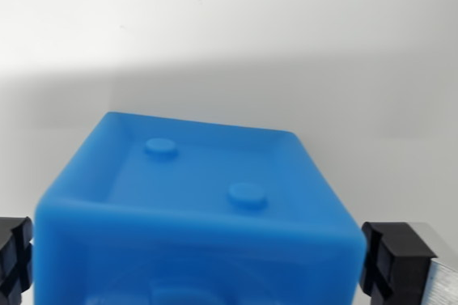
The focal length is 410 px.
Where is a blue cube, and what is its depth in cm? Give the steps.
Pixel: (171, 218)
Endpoints: (36, 213), (348, 213)
Apparent span = 348 - 36 = 312 px
True span ~ 5.3 cm
Depth = focal length * true span / apparent span = 410 * 5.3 / 312 = 7.0 cm
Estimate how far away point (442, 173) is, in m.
0.117
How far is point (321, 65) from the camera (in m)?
0.109
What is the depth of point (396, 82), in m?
0.110
